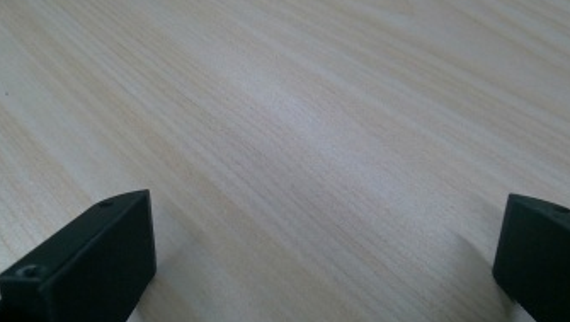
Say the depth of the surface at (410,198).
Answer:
0.108 m
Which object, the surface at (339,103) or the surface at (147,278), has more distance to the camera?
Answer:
the surface at (339,103)
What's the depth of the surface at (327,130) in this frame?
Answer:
0.120 m
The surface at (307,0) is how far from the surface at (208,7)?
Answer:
0.039 m
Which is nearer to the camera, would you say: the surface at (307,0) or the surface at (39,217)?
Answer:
the surface at (39,217)
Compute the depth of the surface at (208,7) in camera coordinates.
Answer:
0.149 m
